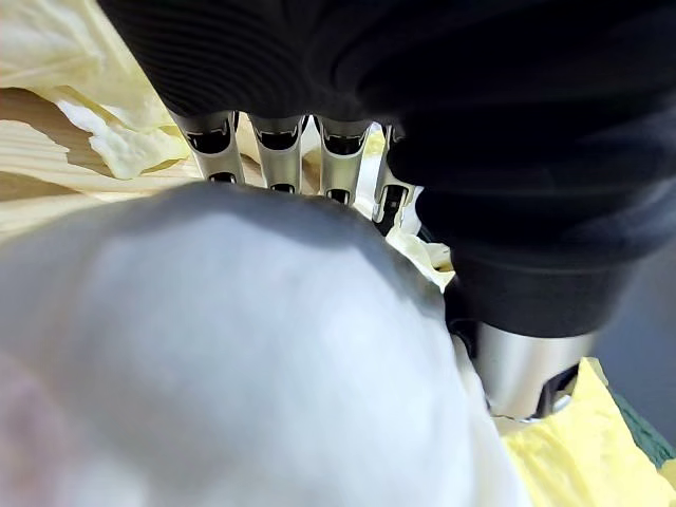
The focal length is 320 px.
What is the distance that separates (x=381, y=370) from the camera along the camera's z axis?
0.067m

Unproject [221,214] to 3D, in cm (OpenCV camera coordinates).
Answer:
(-3.1, -1.3, 8.0)

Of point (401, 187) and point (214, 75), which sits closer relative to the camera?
point (214, 75)

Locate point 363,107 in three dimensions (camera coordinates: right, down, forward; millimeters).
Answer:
(4, -31, 63)

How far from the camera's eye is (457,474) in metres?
0.067

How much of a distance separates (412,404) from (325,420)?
18 mm

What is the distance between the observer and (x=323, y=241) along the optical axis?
0.262 feet

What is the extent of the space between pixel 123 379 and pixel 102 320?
14 millimetres

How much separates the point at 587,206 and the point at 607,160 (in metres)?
0.011

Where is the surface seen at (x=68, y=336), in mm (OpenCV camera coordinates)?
(-59, 15, 69)

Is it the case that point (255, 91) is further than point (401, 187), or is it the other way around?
point (401, 187)

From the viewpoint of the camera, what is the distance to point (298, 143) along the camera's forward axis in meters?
0.135

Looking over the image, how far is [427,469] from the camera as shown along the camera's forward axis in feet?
0.212

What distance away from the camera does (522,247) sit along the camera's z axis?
0.063 m

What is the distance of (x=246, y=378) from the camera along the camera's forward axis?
0.064m

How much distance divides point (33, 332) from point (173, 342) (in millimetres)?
30

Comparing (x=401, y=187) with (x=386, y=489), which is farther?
(x=401, y=187)

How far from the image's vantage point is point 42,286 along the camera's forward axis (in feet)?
0.243

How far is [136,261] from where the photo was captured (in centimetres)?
7.5
